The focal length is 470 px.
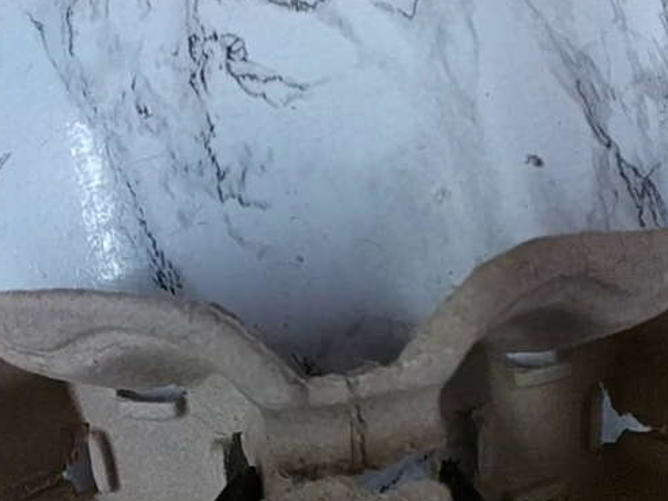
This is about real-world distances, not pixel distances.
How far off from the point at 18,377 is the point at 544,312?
0.116 metres

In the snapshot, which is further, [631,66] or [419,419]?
[631,66]

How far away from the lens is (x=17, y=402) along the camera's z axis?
9.3 centimetres

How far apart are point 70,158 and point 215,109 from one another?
0.043 metres

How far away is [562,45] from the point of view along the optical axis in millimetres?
116

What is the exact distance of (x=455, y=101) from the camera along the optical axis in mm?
115

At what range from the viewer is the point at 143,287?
0.114 meters

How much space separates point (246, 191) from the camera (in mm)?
114

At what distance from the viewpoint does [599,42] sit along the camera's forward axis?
0.116 metres

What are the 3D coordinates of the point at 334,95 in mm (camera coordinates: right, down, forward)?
(0, -39, 115)

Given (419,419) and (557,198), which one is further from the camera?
(557,198)

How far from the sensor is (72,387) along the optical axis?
10.7 cm

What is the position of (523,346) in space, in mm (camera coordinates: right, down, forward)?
(44, 23, 103)

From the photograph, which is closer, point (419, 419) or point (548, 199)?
point (419, 419)

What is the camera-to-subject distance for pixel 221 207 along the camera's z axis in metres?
0.114

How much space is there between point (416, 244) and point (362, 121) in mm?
34

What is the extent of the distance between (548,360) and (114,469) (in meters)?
0.120

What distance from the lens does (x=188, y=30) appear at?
0.114 m

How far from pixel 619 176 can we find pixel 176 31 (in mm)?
130

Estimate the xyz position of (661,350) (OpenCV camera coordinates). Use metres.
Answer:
(0.081, 0.025, 0.095)
